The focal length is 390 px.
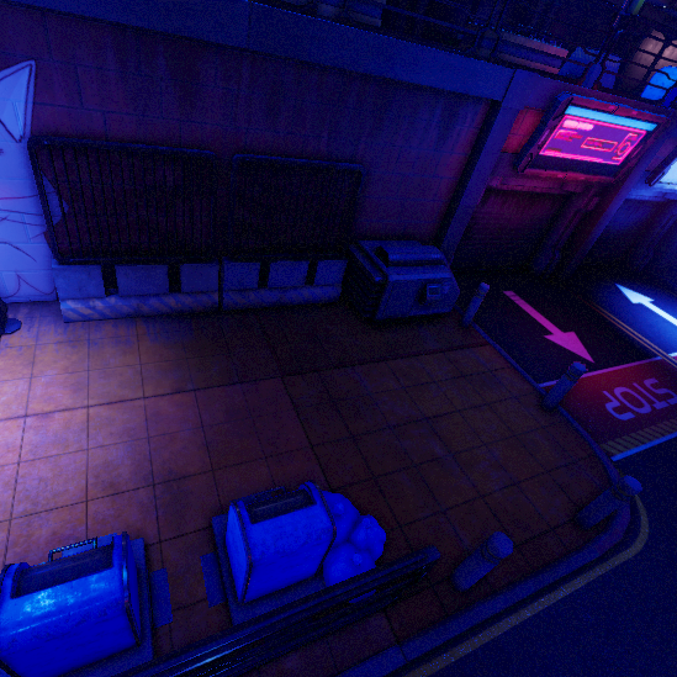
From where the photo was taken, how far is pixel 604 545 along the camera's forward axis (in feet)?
18.3

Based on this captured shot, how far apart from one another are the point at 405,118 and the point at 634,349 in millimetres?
8317

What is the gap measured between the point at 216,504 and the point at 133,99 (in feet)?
18.1

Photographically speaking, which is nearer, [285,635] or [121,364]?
[285,635]

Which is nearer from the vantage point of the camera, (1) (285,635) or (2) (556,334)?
(1) (285,635)

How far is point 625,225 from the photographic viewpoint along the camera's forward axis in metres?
13.7

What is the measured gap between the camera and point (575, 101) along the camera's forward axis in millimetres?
7765

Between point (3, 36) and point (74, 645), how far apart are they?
634 centimetres

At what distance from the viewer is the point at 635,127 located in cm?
911

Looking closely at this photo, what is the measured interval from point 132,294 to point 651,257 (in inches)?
669

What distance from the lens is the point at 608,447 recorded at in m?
7.40

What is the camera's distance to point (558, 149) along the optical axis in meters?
8.73

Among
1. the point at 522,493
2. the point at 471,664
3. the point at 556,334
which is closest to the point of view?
the point at 471,664

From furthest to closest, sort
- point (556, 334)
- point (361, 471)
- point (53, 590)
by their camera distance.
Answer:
point (556, 334) > point (361, 471) > point (53, 590)

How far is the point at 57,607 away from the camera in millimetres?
2712

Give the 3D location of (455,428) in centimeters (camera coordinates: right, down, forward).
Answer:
(191, 148, 658)

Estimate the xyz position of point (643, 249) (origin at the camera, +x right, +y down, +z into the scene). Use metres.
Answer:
(10.85, -3.18, 14.60)

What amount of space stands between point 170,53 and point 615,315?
12623 mm

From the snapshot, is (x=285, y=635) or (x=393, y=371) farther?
(x=393, y=371)

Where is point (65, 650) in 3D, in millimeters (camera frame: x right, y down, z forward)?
(-2066, 2359, 2907)

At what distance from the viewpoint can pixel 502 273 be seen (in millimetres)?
12295

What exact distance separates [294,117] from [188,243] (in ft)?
9.23

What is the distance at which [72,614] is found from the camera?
2.72m
